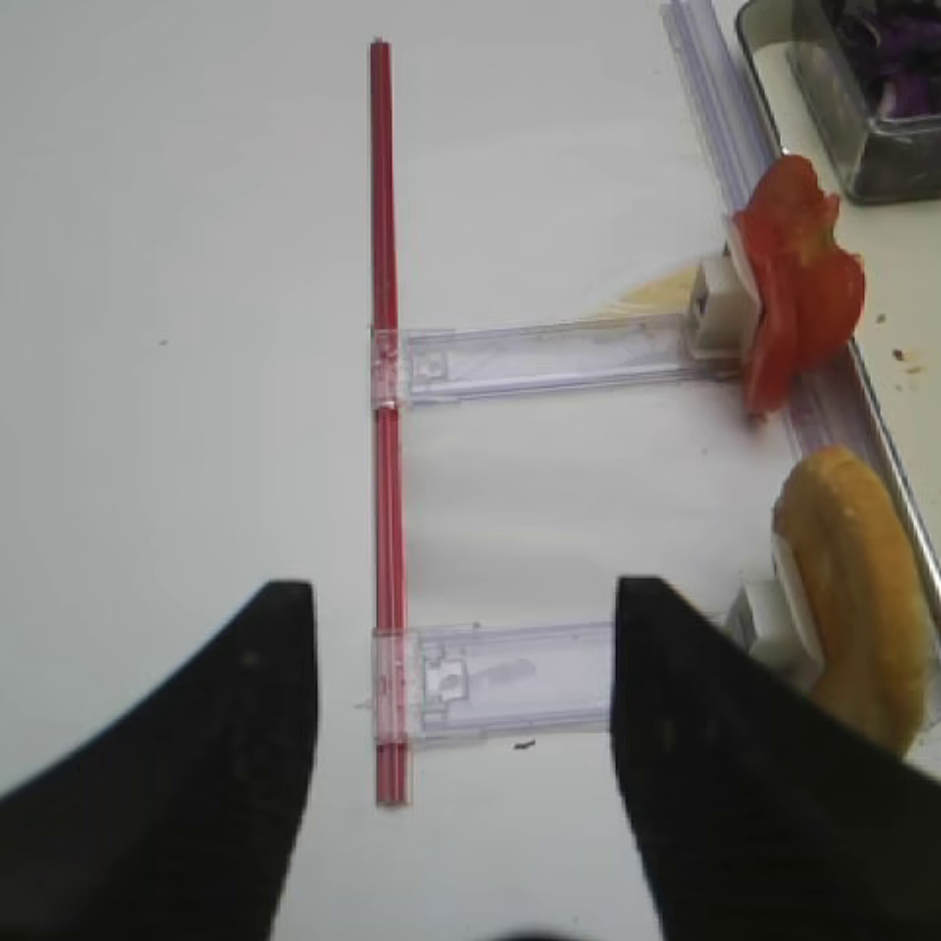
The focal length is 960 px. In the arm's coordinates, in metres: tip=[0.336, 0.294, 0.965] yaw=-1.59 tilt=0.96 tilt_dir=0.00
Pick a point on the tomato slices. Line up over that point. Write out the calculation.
Tomato slices: at (798, 297)
Going straight down, the gripper lands at: (477, 895)
Error right in the picture ~ 0.122 m
Error up in the picture ~ 0.192 m
Picture right, in the arm's axes = (cos(yaw), sin(yaw)) = (cos(-1.59), sin(-1.59)) = (-0.019, -1.000)
Picture up, in the arm's axes = (-sin(yaw), cos(yaw)) = (1.000, -0.019)
Move = error right * picture right + error up * picture up = 0.122 * (-0.019, -1.000) + 0.192 * (1.000, -0.019) = (0.190, -0.126) m
Goal = tip + move = (0.336, 0.294) + (0.190, -0.126) = (0.526, 0.168) m
Length of the move = sqrt(0.190**2 + (-0.126)**2) = 0.228 m
Lined up before the move (within 0.02 m)? 0.228 >= 0.02, so no
